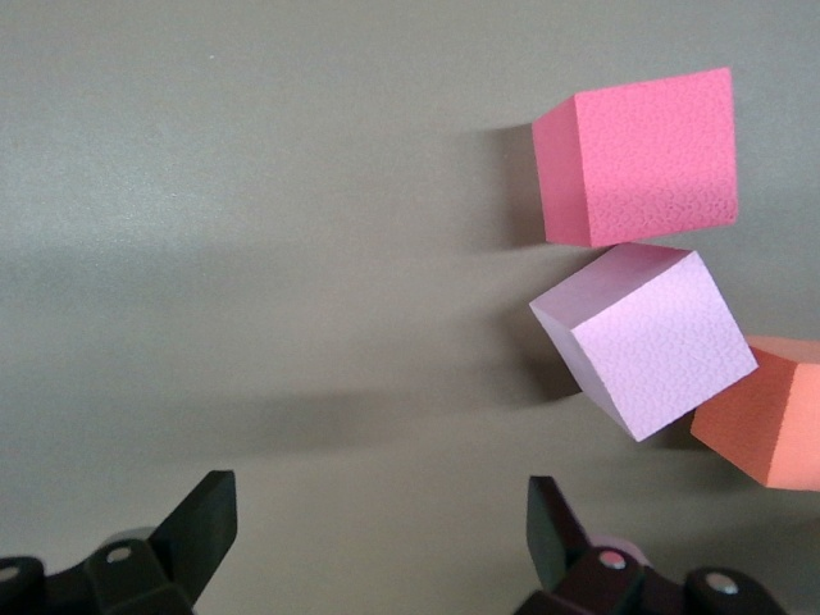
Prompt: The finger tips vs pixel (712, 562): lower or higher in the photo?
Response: higher

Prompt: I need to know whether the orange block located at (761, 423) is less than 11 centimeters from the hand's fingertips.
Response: no

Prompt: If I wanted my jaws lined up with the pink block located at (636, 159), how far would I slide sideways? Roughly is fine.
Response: 10 centimeters to the right

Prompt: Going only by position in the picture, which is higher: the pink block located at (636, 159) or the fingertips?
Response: the pink block located at (636, 159)

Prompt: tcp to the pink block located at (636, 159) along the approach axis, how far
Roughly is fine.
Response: 4 centimeters

